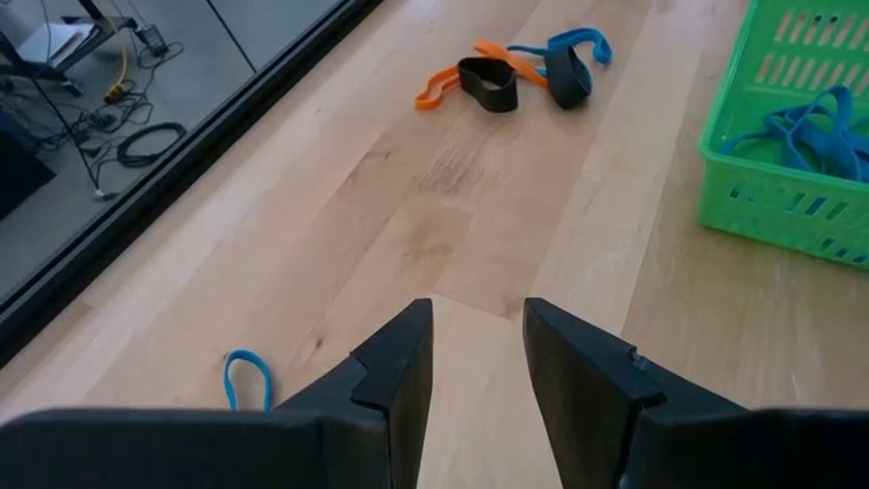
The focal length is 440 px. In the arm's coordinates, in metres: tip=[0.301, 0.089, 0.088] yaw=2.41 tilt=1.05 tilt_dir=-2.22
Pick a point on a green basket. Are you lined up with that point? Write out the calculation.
Green basket: at (797, 209)
Going straight down, the gripper lands at: (496, 442)
Error right in the picture ~ 0.136 m
Error up in the picture ~ 0.076 m
Picture right, in the arm's axes = (cos(yaw), sin(yaw)) = (cos(2.41), sin(2.41)) = (-0.744, 0.668)
Picture up, in the arm's axes = (-sin(yaw), cos(yaw)) = (-0.668, -0.744)
Move = error right * picture right + error up * picture up = 0.136 * (-0.744, 0.668) + 0.076 * (-0.668, -0.744) = (-0.152, 0.034) m
Target = tip + move = (0.301, 0.089) + (-0.152, 0.034) = (0.149, 0.123) m
Distance to move = sqrt((-0.152)**2 + 0.034**2) = 0.156 m
Lined up (within 0.02 m)? 0.156 >= 0.02, so no
